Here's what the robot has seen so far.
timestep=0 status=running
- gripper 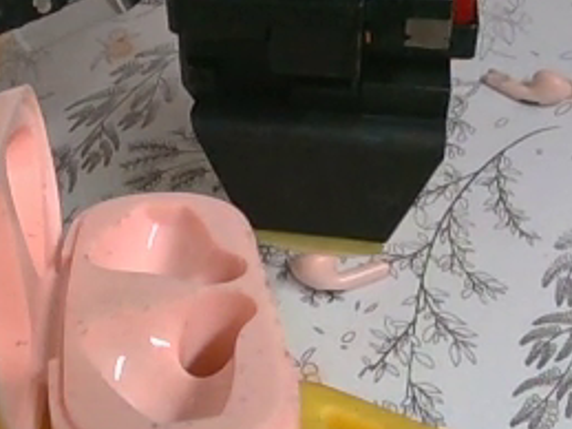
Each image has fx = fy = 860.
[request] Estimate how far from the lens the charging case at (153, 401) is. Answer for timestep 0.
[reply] around 2.9 inches
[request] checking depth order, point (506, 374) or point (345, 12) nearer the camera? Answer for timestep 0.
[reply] point (345, 12)
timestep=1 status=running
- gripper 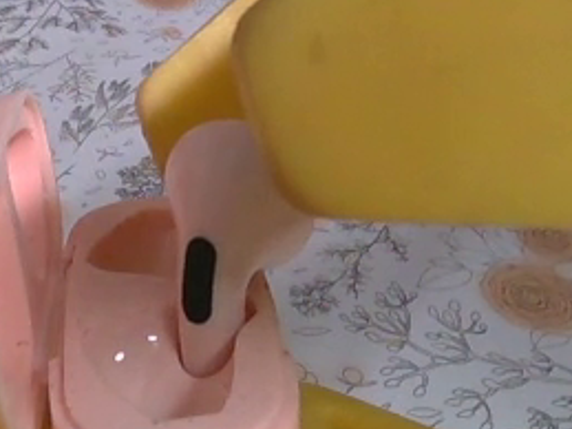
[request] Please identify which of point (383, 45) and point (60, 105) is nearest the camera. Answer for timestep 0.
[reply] point (383, 45)
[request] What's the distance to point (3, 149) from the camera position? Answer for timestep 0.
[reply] around 2.9 inches
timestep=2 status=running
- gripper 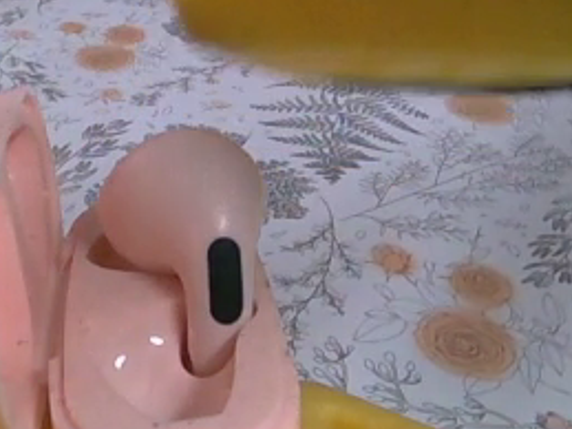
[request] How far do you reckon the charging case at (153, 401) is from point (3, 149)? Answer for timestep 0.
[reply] around 1.0 inches
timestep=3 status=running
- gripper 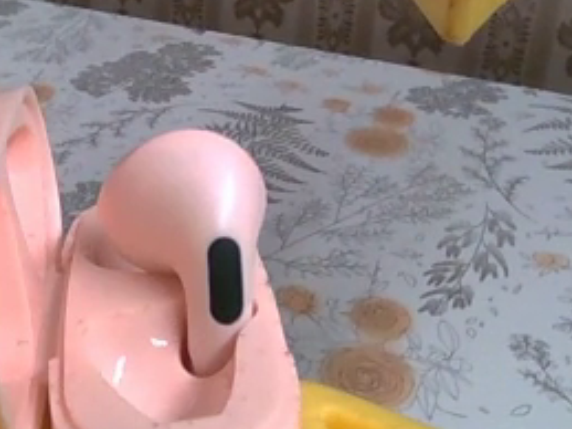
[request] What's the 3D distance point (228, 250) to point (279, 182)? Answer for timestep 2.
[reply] around 14.6 inches
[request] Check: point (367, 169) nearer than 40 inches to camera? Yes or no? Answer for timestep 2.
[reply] yes
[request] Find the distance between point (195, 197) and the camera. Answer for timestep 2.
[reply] around 3.1 inches
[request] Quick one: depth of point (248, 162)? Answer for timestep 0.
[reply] around 8.4 inches
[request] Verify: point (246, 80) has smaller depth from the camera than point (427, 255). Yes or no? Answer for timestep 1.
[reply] yes
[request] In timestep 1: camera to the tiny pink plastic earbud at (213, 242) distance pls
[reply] around 3.1 inches
